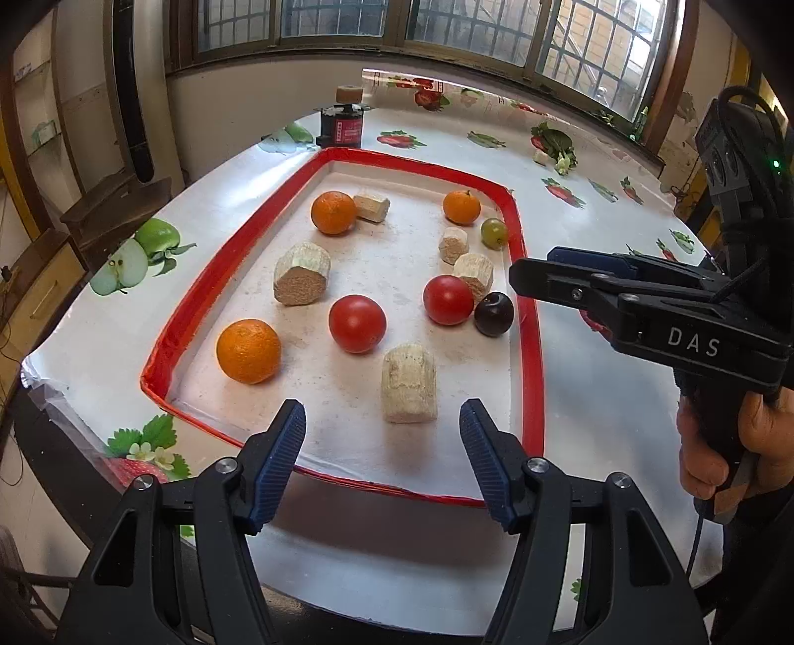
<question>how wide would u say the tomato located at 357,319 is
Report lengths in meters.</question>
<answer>0.032 metres</answer>
